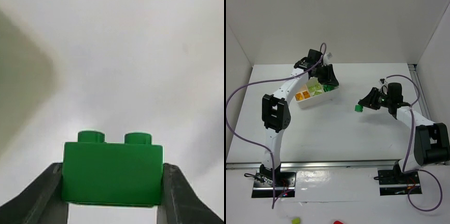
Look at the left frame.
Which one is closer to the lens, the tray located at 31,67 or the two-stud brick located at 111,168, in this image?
The two-stud brick.
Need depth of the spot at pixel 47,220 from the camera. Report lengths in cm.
11.1 cm.
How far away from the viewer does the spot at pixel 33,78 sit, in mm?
207 mm.
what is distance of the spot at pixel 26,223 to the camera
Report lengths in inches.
3.7 in.
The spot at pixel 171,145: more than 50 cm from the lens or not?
Nope.
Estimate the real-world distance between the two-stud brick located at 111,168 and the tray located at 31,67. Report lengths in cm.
9.4 cm.
